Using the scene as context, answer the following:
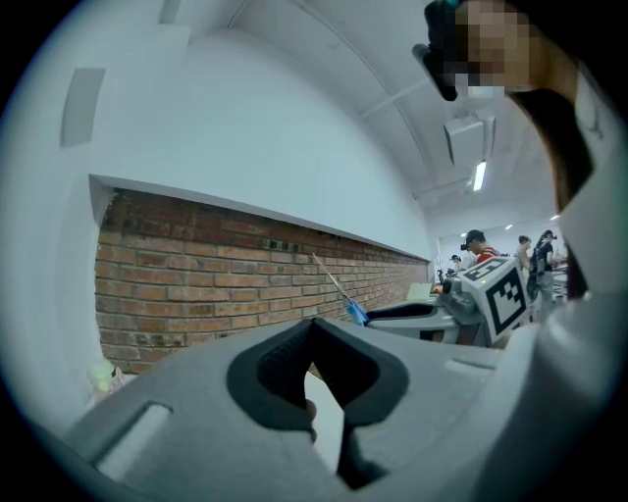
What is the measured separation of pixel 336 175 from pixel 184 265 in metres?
0.936

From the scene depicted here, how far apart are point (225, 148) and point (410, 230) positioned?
2522mm

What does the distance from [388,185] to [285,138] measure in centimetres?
148.3

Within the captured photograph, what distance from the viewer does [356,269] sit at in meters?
1.165

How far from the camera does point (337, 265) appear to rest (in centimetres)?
100.9

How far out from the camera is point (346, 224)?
903 millimetres

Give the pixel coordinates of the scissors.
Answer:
(343, 295)

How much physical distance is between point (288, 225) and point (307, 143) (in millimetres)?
502

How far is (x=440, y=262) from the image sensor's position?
3832 millimetres

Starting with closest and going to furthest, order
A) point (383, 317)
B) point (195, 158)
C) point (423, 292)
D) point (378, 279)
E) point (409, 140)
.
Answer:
point (383, 317)
point (195, 158)
point (378, 279)
point (423, 292)
point (409, 140)

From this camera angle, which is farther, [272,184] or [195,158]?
[272,184]

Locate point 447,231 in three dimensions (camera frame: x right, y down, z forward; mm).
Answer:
(3993, -490, 3552)

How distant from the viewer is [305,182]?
71.1cm

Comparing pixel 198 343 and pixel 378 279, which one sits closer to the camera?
pixel 198 343

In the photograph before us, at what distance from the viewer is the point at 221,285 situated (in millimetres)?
526

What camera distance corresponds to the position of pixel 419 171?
253.1 cm

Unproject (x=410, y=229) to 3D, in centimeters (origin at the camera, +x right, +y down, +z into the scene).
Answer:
(154.7, -29.5, 213.9)

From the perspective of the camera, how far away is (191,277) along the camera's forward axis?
457 mm
